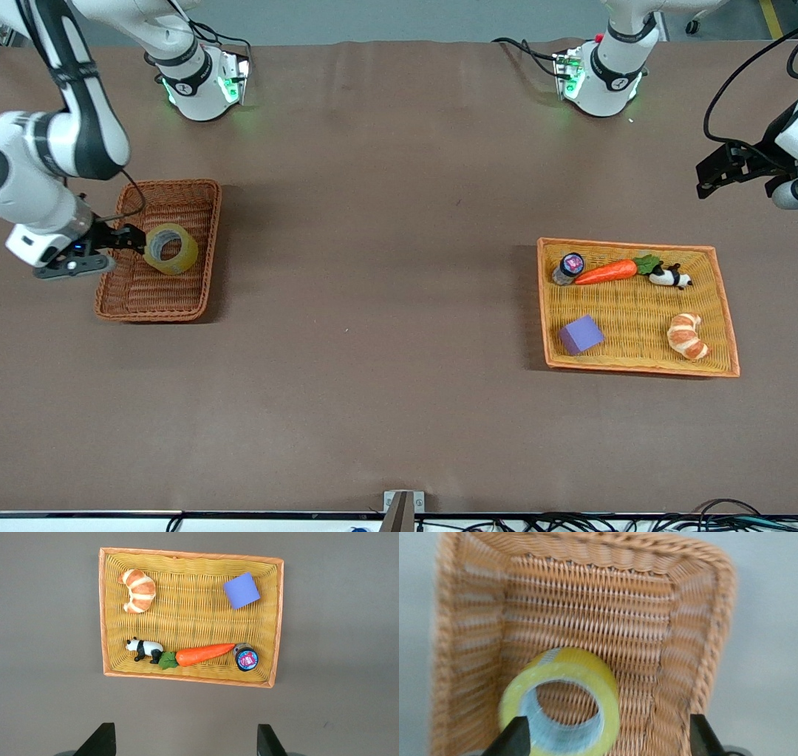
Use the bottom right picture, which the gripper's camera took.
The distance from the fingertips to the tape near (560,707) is 15.8 cm.
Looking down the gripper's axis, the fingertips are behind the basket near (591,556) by 10.6 cm.
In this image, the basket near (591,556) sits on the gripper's left.
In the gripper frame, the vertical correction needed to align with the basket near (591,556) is 10.8 cm up.
